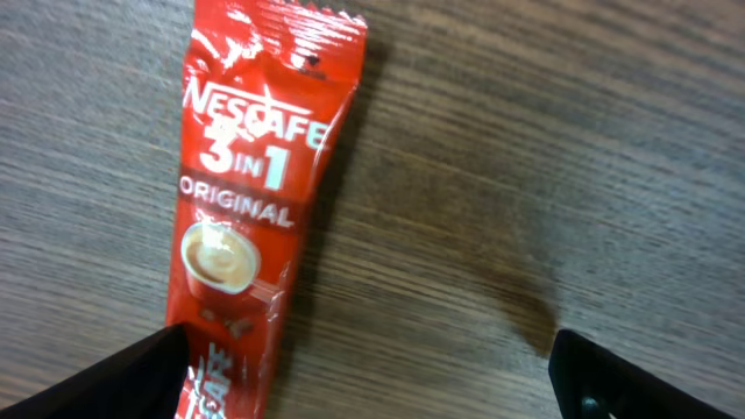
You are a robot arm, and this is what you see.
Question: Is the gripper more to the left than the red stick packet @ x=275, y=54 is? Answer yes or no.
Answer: No.

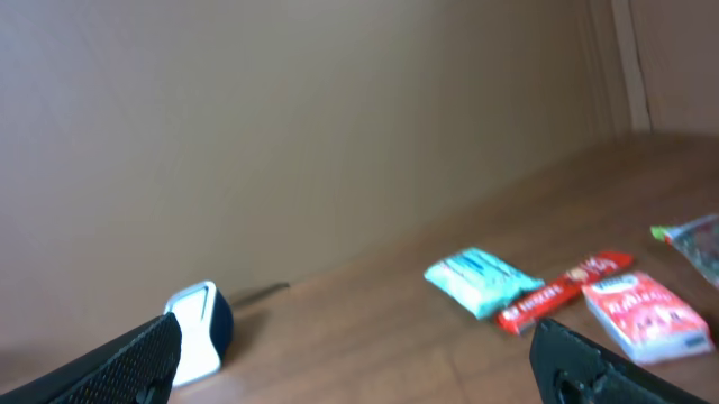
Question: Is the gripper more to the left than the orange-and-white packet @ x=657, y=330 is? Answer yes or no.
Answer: Yes.

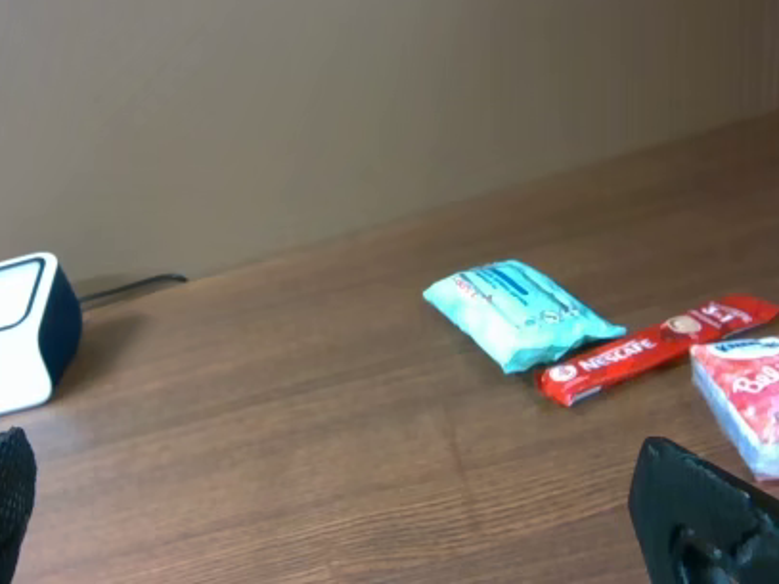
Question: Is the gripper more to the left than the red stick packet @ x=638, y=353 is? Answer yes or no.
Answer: Yes.

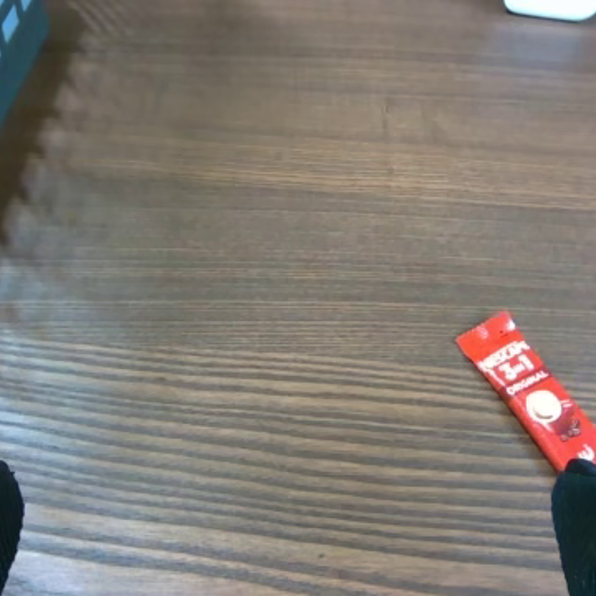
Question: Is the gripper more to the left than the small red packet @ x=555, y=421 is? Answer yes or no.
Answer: Yes.

